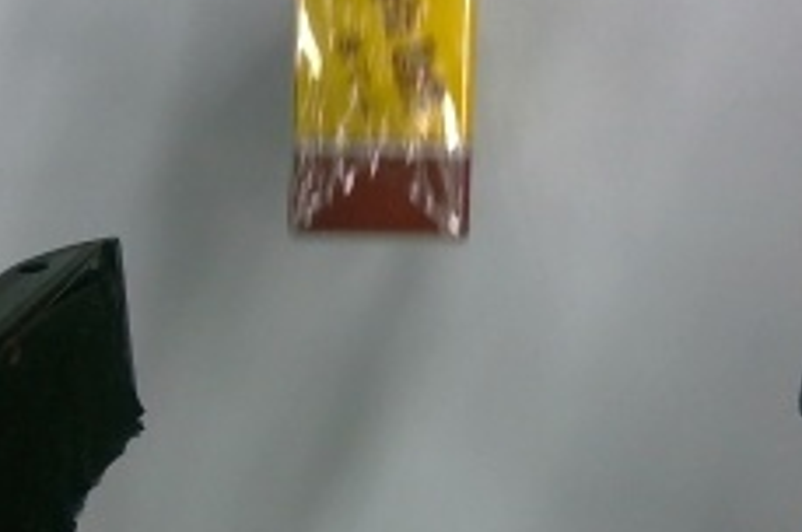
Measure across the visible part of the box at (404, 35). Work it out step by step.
Actual size ≈ 2.2 cm
Endpoints: (297, 35), (476, 36)
Size in pixels = √((476 − 297)² + (36 − 35)²) = 179 px
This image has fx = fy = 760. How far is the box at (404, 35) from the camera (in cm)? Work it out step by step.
Distance = focal length × actual size ÷ size in pixels = 760 × 2.2 ÷ 179 = 9.3 cm
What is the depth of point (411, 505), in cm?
23.3
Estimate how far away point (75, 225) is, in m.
0.23
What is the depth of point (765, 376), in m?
0.22
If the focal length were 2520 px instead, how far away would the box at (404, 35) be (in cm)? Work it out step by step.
Distance = focal length × actual size ÷ size in pixels = 2520 × 2.2 ÷ 179 = 31.0 cm
